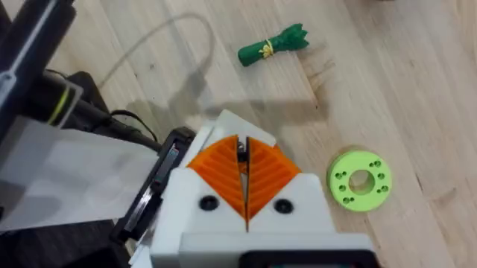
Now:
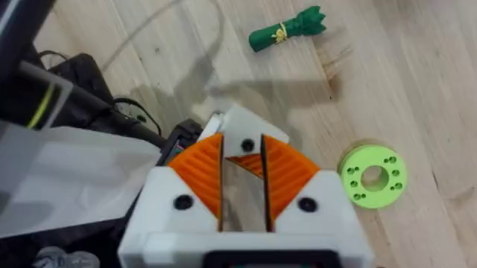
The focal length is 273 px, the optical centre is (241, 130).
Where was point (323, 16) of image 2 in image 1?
[306, 32]
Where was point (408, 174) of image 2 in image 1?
[392, 177]
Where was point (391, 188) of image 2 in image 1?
[378, 191]
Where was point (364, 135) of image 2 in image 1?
[350, 141]
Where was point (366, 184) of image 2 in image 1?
[354, 188]
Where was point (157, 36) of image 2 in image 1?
[152, 54]
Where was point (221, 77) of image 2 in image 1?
[213, 90]
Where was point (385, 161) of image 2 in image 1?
[370, 165]
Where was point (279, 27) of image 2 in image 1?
[266, 43]
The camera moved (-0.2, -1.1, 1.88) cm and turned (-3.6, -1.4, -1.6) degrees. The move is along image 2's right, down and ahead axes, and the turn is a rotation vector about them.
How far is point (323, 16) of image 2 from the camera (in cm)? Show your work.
Match in image 1: (306, 32)
Lens distortion: small
With the camera's turn undone = (306, 32) rotated by (3.6, 1.4, 1.6) degrees = (318, 13)
Disparity in x = 318 - 323 = -5 px, too small to triangulate
Depth ≈ 33.7 cm
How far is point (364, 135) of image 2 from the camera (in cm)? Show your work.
Match in image 1: (350, 141)
Lens distortion: small
With the camera's turn undone = (350, 141) rotated by (3.6, 1.4, 1.6) degrees = (358, 127)
Disparity in y = 127 - 135 = -8 px, too small to triangulate
Depth ≈ 38.3 cm
